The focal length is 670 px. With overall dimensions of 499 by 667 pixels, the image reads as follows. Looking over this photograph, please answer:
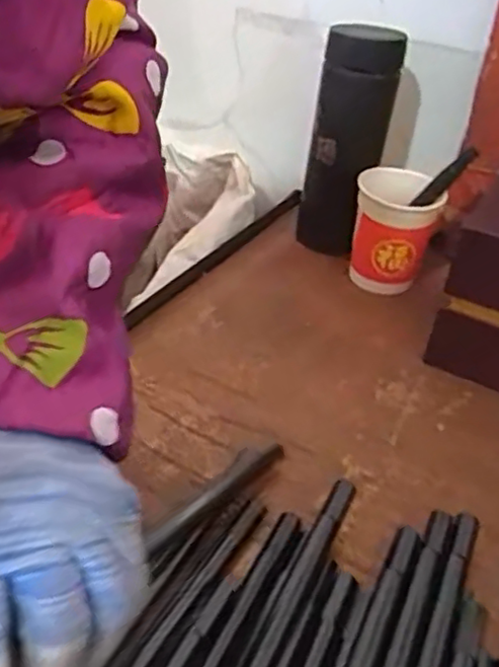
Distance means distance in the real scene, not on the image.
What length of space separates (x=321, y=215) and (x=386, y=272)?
0.270 ft

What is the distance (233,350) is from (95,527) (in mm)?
250

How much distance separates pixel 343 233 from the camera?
0.57 metres

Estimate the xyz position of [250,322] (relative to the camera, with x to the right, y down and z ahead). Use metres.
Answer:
(0.001, -0.008, 0.514)

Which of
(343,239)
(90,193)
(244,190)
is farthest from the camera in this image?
(244,190)

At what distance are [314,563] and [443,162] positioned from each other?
0.40m

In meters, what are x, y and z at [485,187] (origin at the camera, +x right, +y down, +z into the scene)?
(0.202, -0.126, 0.580)

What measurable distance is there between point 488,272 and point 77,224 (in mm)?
307

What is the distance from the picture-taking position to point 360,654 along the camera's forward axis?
0.30 meters

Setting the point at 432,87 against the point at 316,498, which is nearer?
the point at 316,498

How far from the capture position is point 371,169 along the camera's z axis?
546mm

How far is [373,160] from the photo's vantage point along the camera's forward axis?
55.8 centimetres

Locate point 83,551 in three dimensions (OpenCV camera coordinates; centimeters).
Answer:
(-5.8, 7.7, 23.4)

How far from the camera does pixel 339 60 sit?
1.735ft

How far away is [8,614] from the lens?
0.721ft

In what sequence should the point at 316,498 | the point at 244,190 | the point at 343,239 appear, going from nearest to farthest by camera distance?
1. the point at 316,498
2. the point at 343,239
3. the point at 244,190

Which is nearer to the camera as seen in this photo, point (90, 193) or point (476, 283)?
point (90, 193)

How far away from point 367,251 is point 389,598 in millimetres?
309

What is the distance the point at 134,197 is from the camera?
31.0 cm

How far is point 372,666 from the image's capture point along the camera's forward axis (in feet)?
0.96

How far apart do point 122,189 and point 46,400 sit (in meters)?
0.11

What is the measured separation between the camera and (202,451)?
39.9 centimetres

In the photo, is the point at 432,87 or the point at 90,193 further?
the point at 432,87
